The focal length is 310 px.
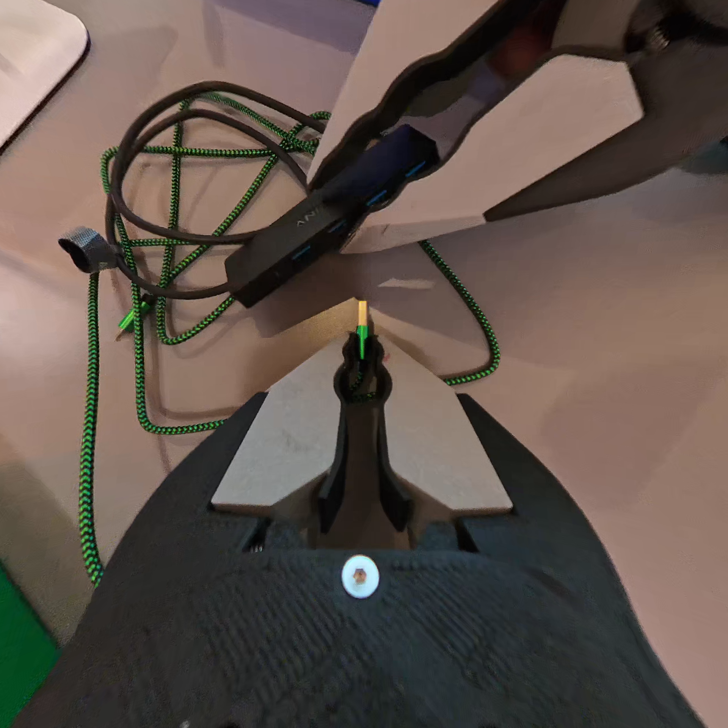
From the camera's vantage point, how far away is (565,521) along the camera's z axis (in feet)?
0.20

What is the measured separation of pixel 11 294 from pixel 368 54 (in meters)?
0.23

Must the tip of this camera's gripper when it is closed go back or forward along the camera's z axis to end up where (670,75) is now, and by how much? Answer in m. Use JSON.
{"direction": "back", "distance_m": 0.083}

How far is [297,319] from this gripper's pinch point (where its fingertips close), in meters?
0.04

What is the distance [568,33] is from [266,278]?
0.405 feet

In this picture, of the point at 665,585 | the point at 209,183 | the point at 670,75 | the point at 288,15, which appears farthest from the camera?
the point at 288,15

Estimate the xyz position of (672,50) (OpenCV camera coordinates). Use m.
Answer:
(0.069, -0.070, 0.068)

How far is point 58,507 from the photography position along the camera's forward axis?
0.500 feet

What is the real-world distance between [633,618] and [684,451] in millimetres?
129

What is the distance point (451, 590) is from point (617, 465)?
5.18 inches

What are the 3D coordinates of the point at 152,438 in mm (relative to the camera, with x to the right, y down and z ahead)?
(-108, 38, 156)

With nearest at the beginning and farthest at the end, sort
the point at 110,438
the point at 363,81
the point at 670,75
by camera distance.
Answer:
the point at 670,75 → the point at 363,81 → the point at 110,438

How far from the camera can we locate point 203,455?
0.245 feet

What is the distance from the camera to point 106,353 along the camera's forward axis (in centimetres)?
16.7

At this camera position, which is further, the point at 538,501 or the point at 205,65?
the point at 205,65

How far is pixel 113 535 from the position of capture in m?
0.15

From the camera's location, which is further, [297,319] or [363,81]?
[297,319]

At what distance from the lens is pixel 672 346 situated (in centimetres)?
14.3

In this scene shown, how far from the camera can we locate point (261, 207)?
177mm

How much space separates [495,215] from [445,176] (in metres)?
0.02

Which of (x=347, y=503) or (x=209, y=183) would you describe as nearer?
(x=347, y=503)

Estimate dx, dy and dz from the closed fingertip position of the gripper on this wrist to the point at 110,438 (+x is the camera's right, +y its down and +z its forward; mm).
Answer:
(-131, 53, 5)

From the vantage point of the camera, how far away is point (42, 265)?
0.18 meters

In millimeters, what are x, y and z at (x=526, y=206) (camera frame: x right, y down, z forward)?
(49, -48, 92)

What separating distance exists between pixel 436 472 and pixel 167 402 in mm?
148

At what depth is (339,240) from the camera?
13.8 centimetres

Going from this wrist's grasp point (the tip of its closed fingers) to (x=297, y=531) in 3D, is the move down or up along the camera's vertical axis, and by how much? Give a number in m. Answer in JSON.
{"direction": "down", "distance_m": 0.047}
